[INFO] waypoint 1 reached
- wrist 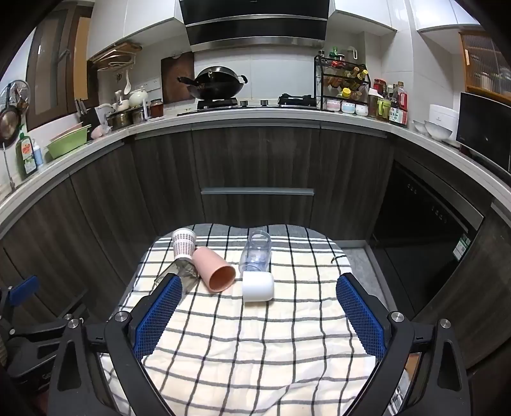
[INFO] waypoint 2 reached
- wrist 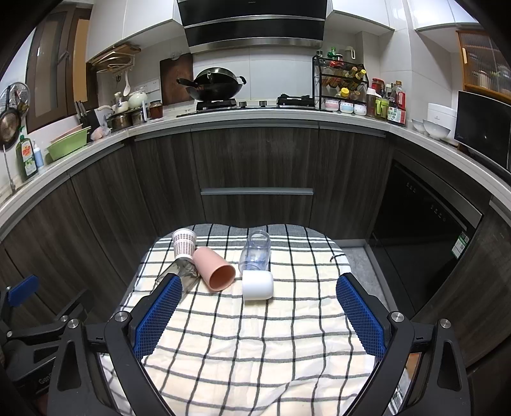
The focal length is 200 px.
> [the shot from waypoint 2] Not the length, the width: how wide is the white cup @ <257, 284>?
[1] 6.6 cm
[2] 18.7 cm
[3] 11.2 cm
1
